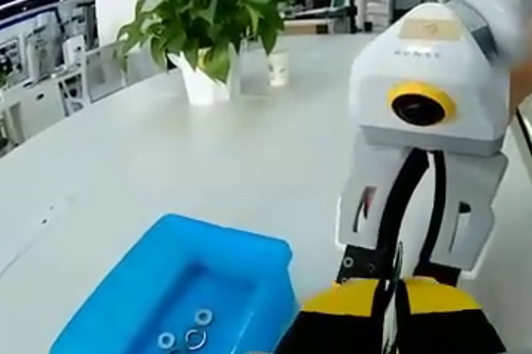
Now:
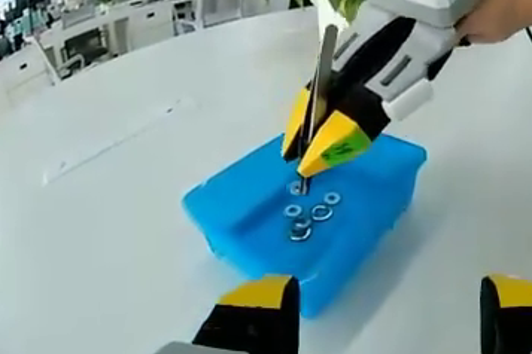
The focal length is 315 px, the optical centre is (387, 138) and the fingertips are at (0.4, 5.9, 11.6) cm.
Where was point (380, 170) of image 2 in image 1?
[247, 273]
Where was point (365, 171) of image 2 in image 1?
[231, 276]
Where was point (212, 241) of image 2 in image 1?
out of view
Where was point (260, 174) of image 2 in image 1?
[127, 297]
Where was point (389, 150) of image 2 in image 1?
[249, 251]
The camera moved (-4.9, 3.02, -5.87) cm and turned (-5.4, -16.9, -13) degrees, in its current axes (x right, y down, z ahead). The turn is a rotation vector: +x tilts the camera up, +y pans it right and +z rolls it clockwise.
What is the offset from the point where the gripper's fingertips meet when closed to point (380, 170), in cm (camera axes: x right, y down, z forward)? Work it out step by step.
Match in image 1: (247, 273)
Lens distortion: too large to triangulate
Estimated depth ≈ 29.3 cm
Right of the camera = (x - centre x) * depth / focal length = (380 - 387) * 29.3 / 315 = -0.7 cm
Down from the camera = (y - centre y) * depth / focal length = (170 - 138) * 29.3 / 315 = 3.0 cm
From the fingertips = (right, down, depth) - fingertips = (-0.7, 3.0, 29.3) - (0.4, 5.9, 11.6) = (-1.1, -2.9, 17.7) cm
Would closing now pinch that exact spot? no
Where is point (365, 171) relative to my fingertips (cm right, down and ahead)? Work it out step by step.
Match in image 1: (231, 276)
Lens distortion: too large to triangulate
Estimated depth ≈ 30.4 cm
Right of the camera = (x - centre x) * depth / focal length = (365 - 387) * 30.4 / 315 = -2.1 cm
Down from the camera = (y - centre y) * depth / focal length = (171 - 138) * 30.4 / 315 = 3.2 cm
From the fingertips = (right, down, depth) - fingertips = (-2.1, 3.2, 30.4) - (0.4, 5.9, 11.6) = (-2.5, -2.7, 18.8) cm
Would closing now pinch that exact spot? no
